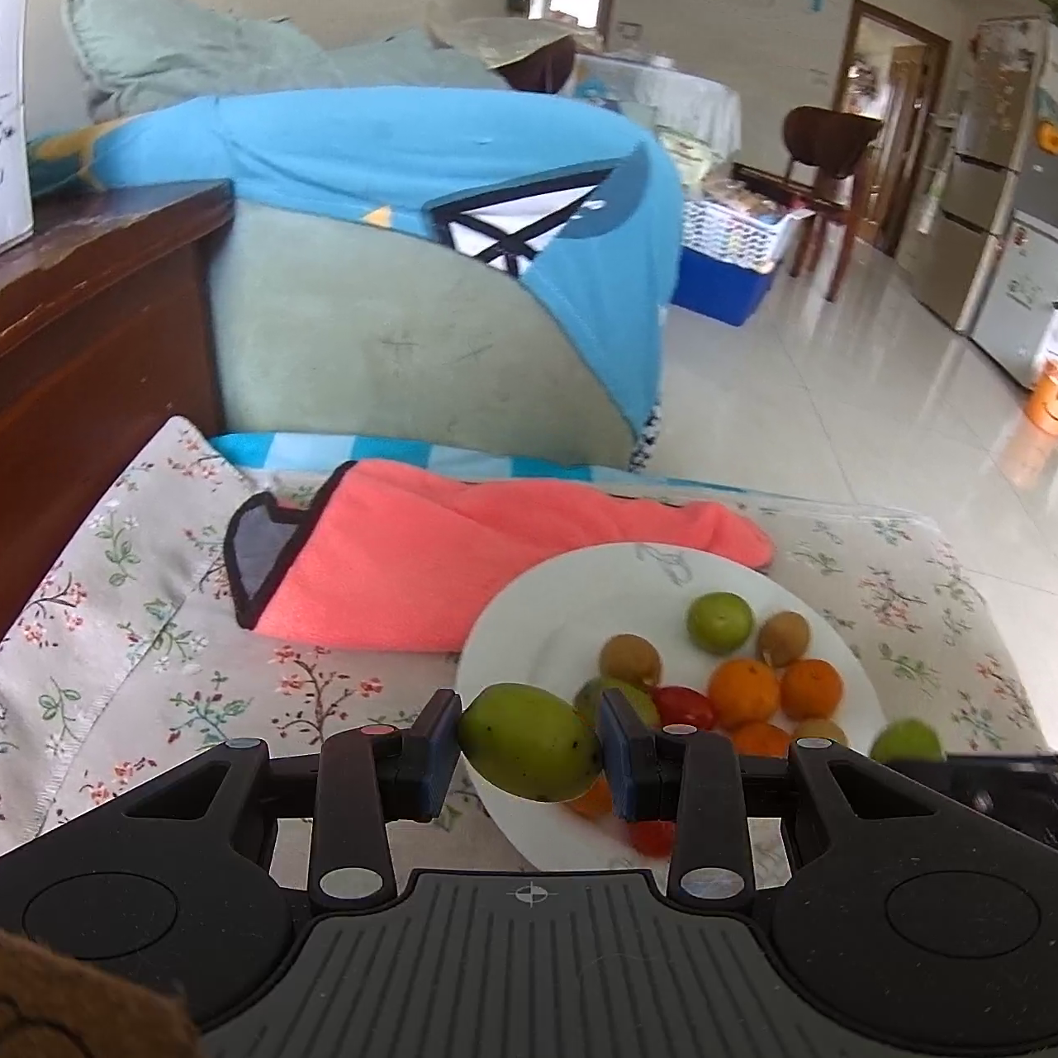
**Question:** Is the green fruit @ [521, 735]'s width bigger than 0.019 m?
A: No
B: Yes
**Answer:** B

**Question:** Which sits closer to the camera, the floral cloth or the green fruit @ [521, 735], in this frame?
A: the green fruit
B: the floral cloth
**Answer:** A

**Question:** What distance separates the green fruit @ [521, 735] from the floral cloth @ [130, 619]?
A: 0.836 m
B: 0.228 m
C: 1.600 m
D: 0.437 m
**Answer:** B

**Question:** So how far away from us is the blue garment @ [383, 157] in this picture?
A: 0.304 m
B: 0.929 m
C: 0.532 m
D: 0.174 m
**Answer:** A

